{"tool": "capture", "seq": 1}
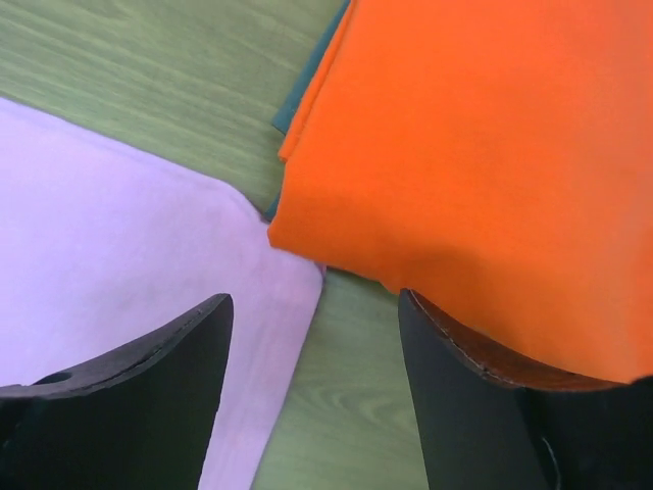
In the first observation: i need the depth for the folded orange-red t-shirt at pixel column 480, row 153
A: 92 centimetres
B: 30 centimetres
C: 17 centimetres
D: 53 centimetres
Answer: C
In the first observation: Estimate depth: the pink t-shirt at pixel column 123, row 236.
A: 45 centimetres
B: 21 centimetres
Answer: B
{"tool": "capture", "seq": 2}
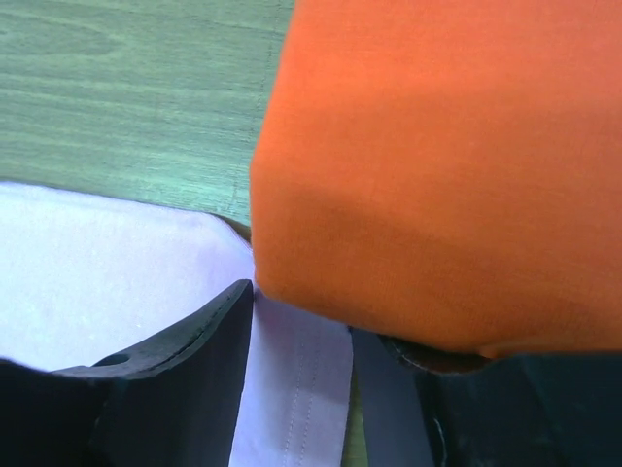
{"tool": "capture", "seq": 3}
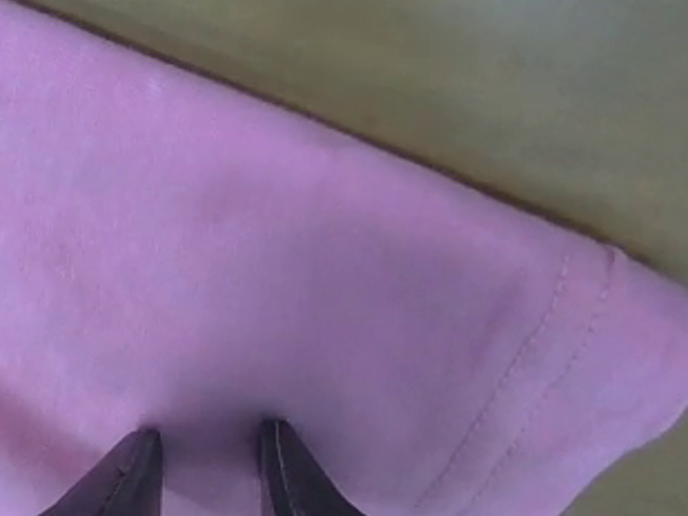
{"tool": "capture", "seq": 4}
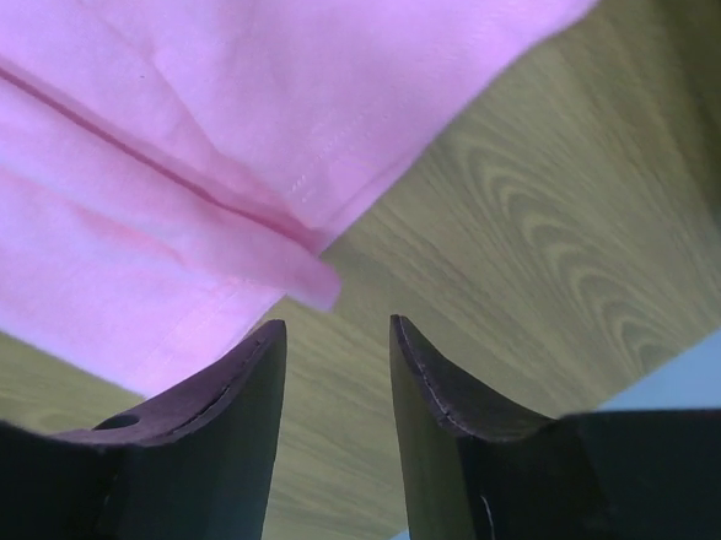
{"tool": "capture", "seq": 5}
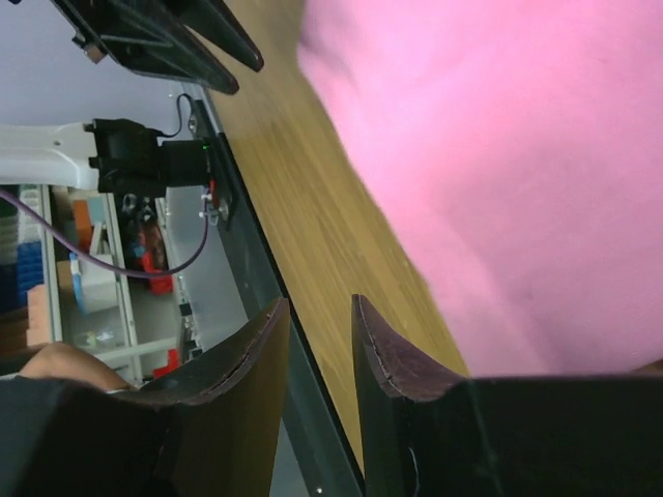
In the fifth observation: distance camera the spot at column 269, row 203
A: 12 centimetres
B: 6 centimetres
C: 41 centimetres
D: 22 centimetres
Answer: C
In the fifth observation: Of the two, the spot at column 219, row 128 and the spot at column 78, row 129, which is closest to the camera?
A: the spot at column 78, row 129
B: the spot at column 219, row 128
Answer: A
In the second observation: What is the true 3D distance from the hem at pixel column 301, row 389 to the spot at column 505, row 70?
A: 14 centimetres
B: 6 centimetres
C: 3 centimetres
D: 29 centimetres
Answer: A
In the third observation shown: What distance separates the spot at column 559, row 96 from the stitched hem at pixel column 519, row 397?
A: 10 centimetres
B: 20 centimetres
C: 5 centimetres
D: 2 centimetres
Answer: C
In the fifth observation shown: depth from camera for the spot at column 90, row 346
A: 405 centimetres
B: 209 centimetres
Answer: B
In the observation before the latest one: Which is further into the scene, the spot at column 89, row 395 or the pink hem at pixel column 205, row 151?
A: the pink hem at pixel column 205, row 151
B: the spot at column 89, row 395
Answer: B
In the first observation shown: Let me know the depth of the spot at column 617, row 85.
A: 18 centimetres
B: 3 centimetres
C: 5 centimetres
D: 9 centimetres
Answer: A
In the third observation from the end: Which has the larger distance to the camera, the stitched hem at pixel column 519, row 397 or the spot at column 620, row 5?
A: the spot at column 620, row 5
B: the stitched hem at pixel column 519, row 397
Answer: B
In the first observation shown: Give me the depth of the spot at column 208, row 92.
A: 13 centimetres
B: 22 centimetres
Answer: B
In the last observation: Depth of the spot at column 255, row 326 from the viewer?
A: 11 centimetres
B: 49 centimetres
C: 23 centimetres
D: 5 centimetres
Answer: A
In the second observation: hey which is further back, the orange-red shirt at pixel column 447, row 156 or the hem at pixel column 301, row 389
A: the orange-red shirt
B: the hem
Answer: B
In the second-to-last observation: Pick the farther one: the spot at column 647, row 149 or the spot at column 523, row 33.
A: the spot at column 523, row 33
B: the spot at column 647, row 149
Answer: B
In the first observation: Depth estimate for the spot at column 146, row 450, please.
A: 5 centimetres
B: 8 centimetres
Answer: B
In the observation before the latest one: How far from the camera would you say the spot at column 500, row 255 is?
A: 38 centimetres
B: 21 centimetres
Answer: B
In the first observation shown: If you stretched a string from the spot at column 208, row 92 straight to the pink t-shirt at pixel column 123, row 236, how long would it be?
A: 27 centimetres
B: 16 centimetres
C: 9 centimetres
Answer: C
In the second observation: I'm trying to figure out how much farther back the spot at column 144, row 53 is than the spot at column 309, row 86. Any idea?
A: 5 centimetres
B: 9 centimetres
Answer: B
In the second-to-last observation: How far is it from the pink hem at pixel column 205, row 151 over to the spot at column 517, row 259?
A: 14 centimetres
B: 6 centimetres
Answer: A
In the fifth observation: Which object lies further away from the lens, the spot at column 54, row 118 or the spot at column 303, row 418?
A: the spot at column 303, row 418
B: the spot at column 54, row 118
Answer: B
